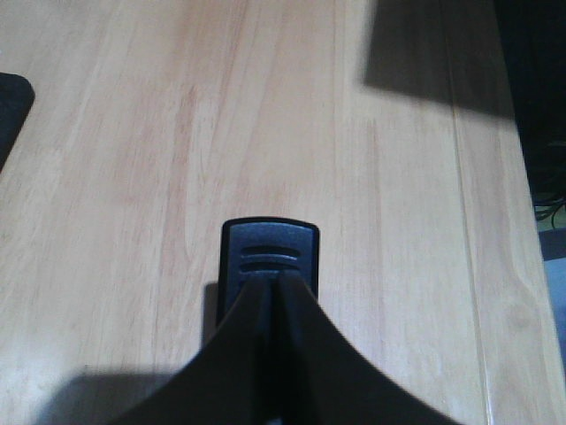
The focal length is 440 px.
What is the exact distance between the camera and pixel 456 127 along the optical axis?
10.51 inches

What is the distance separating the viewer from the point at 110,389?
0.194 meters

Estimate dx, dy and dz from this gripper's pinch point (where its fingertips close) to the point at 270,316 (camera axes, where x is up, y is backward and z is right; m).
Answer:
(0.004, 0.027, -0.001)

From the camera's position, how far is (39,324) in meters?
0.202

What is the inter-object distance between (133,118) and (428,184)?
0.568 ft

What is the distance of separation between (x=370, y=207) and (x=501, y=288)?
0.256 ft

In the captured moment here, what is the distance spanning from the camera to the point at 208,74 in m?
0.267

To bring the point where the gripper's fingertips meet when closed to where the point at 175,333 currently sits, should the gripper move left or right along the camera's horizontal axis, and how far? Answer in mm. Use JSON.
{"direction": "left", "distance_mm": 45}

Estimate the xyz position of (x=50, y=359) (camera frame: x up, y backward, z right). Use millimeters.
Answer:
(-74, -197, -99)

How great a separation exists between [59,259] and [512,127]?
269mm

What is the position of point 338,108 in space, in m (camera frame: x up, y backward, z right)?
(0.052, -0.265, 0.040)

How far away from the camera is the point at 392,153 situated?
256mm

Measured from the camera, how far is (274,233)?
0.142 metres

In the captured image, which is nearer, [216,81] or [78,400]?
[78,400]

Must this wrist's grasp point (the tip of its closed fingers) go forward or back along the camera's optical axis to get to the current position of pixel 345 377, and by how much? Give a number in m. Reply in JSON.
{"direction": "back", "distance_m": 0.051}

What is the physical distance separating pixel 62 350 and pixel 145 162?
3.93 inches

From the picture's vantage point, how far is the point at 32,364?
0.195 m

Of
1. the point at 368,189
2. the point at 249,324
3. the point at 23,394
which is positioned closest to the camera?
the point at 249,324

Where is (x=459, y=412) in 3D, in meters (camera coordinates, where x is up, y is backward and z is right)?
(-0.099, -0.201, 0.086)

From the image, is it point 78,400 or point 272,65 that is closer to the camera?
point 78,400

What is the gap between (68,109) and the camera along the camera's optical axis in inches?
9.86

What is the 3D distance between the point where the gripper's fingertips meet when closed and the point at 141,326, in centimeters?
10.9

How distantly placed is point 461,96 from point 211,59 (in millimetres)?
159

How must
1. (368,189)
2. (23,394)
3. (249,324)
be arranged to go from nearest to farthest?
(249,324)
(23,394)
(368,189)

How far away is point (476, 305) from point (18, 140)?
0.257 m

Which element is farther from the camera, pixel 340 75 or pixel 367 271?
pixel 340 75

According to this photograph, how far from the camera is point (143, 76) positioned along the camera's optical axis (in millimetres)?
264
